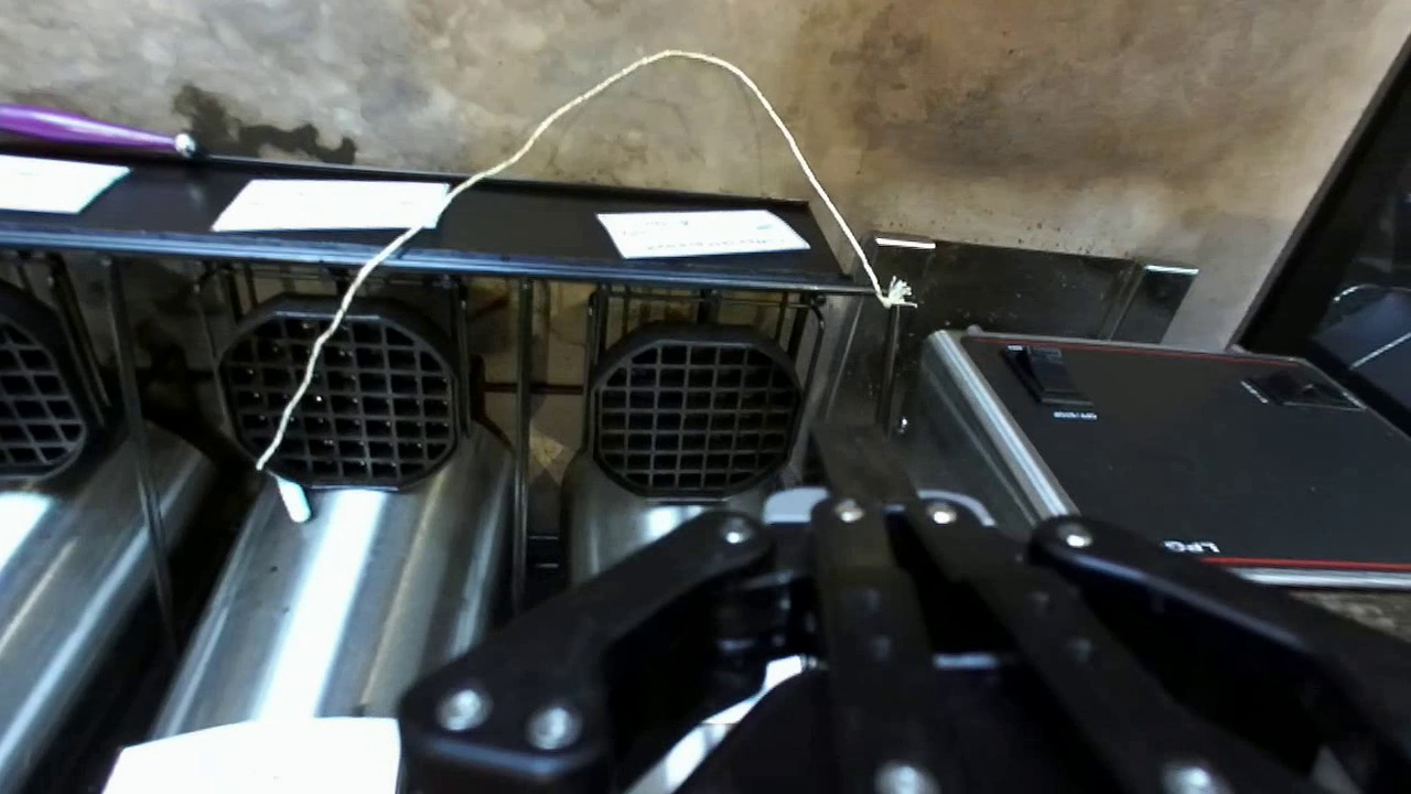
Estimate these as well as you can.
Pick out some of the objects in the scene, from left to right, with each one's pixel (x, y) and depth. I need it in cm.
purple pen: [46, 124]; 38.6 cm
metal cylinder: [75, 565]; 39.3 cm
black metal rack: [165, 208]; 36.2 cm
white paper label: [262, 204]; 37.6 cm
metal cylinder: [337, 612]; 35.5 cm
metal cylinder: [604, 523]; 45.0 cm
white paper label: [670, 234]; 39.5 cm
black control box: [1264, 468]; 31.0 cm

